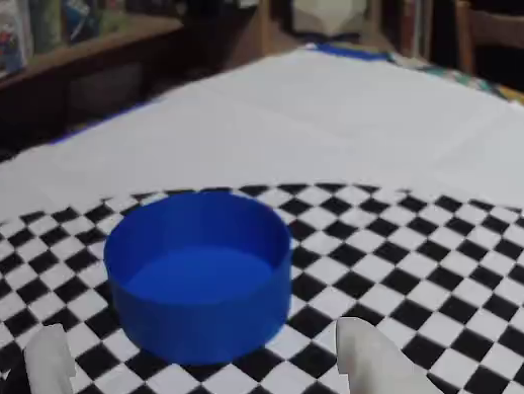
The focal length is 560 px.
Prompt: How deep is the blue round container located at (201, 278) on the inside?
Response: 39 millimeters

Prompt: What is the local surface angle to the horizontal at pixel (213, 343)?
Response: 90 deg

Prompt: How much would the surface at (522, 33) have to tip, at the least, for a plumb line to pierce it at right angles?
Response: 86 deg

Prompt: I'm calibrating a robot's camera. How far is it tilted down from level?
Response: 32 deg

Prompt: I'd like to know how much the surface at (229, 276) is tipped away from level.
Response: 1 deg

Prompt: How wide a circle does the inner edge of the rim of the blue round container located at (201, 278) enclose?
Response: 97 millimeters

